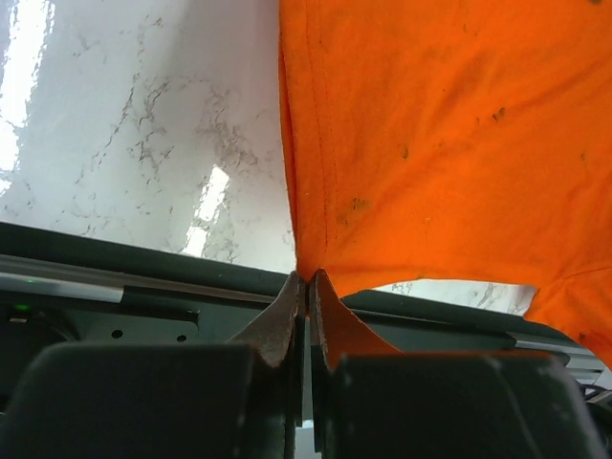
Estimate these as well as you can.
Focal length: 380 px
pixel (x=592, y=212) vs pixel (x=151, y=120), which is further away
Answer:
pixel (x=592, y=212)
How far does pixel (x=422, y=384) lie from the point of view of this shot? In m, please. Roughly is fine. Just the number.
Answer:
0.03
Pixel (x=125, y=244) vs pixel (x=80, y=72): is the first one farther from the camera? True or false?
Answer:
true
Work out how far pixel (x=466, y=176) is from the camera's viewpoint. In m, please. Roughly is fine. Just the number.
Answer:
0.31
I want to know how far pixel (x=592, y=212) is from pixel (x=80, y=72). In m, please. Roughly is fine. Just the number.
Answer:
0.48
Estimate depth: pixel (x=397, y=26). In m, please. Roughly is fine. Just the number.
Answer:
0.23
